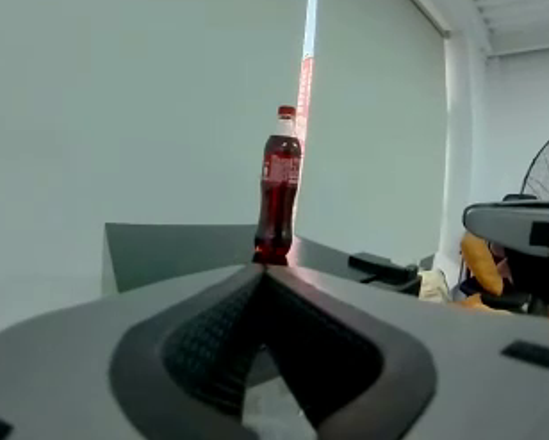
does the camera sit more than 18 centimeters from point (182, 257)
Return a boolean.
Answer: true
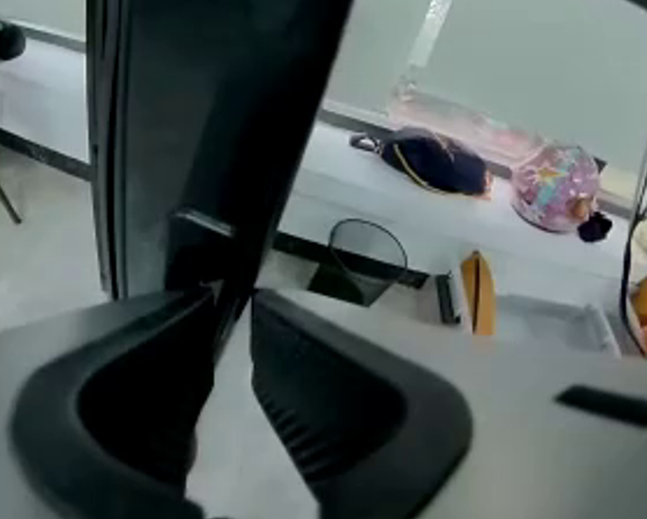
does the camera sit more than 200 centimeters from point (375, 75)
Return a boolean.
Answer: false
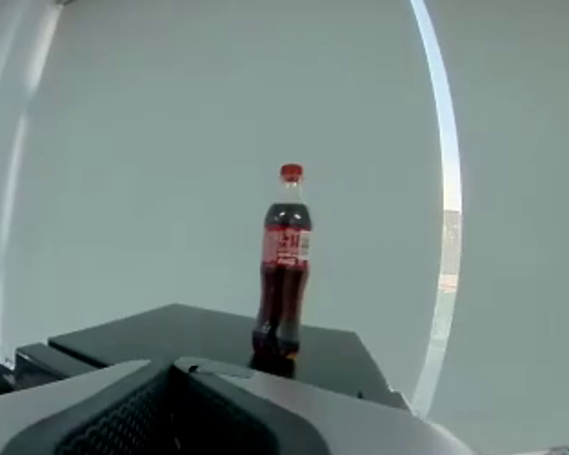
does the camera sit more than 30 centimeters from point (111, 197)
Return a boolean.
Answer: true
